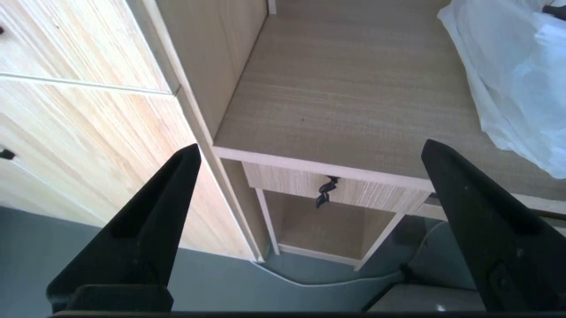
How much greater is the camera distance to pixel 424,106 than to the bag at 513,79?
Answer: About 0.098 m
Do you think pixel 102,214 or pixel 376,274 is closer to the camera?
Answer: Pixel 102,214
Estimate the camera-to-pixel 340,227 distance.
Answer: About 0.908 m
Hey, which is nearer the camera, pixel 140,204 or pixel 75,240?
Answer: Pixel 140,204
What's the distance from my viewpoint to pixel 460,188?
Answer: About 0.101 m
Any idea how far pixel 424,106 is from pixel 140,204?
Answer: About 0.422 m
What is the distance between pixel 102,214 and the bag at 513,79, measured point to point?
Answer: About 0.888 m
